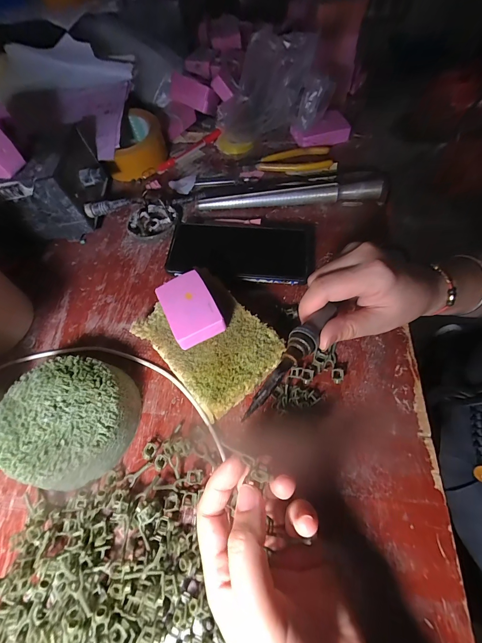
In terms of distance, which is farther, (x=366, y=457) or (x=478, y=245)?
(x=478, y=245)

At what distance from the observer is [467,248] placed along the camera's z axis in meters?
1.642

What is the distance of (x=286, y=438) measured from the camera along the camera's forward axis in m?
0.253

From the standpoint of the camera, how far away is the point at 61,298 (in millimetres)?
345

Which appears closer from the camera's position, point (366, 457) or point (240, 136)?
point (366, 457)

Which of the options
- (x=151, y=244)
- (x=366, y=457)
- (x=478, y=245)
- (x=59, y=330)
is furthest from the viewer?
(x=478, y=245)

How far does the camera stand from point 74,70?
480 millimetres

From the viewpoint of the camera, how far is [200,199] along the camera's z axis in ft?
1.286

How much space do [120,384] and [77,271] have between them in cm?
19.1

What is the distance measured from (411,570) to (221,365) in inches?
7.90

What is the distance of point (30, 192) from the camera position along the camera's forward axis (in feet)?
1.066

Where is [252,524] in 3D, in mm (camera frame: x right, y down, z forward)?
(6, 112, 158)

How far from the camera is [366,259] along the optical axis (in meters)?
0.225

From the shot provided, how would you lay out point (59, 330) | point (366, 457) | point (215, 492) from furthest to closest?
point (59, 330) → point (366, 457) → point (215, 492)

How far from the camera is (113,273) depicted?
14.03 inches

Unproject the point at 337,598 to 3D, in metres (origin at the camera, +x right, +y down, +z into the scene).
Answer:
(0.056, 0.160, 0.165)

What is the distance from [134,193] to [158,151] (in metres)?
0.075

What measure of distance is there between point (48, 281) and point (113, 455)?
24.4cm

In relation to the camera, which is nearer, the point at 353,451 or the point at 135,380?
the point at 353,451

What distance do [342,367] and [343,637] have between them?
18.2cm

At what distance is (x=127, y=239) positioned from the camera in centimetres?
38.1

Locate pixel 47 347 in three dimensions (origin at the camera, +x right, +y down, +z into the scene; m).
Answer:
(-0.211, 0.029, 0.311)

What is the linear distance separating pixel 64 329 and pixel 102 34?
484 millimetres
